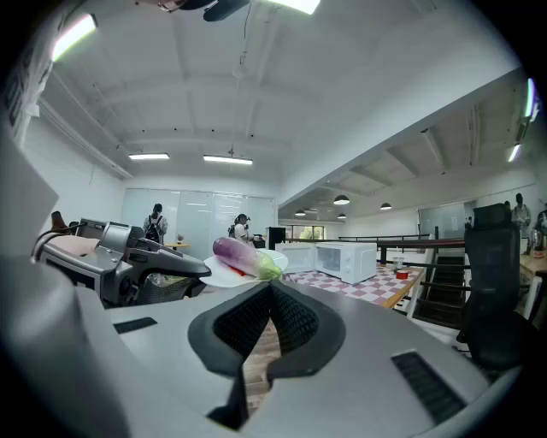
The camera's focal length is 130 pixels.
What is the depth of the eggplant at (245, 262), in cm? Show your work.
Actual span ≈ 3.9 cm
Endpoints: (241, 271), (253, 247)
Span in the image = √((253 - 241)² + (271 - 247)²) = 27 px
Distance = focal length × actual span / span in the image = 130 × 3.9 / 27 = 18.8 cm
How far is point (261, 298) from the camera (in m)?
0.09
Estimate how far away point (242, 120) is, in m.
2.67
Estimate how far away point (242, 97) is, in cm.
209.7
